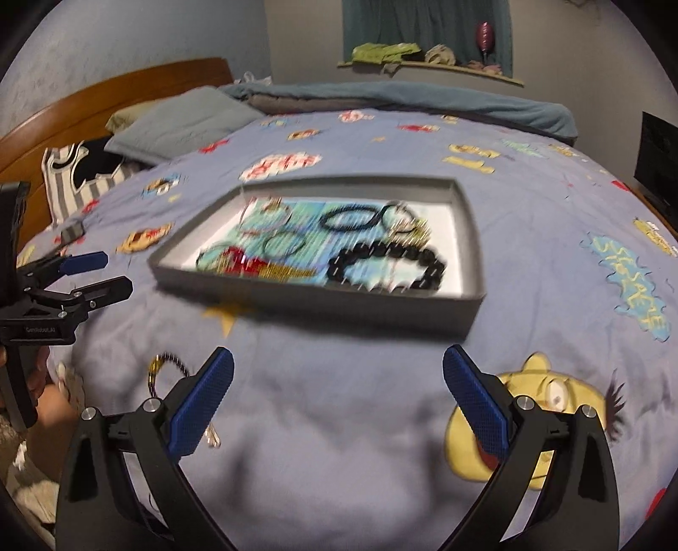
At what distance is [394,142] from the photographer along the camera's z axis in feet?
1.784

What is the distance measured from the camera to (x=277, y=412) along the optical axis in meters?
0.151

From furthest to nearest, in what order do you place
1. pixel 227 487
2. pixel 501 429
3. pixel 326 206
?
pixel 326 206, pixel 227 487, pixel 501 429

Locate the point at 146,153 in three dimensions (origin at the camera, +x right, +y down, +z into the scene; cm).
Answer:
(-65.5, -43.3, 64.9)

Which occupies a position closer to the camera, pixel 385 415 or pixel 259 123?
pixel 385 415

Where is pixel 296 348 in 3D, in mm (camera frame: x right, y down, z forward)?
(-26, 48, 172)

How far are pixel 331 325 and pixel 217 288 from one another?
9.6 centimetres

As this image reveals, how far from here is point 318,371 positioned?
158 millimetres

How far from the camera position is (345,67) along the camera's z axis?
1.719 meters

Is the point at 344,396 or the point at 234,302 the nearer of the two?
the point at 344,396

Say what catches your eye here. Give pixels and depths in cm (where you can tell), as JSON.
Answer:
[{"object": "loose bracelet", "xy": [159, 362]}, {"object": "tray", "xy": [321, 305], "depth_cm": 16.7}]

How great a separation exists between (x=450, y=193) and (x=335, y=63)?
2293mm

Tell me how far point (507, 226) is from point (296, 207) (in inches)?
10.14

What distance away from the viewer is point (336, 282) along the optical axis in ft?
0.632

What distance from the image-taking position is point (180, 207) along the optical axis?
0.397 m

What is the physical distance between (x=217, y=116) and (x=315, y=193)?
957 millimetres

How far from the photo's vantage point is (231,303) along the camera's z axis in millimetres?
204

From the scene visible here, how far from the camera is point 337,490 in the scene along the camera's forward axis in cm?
11.3
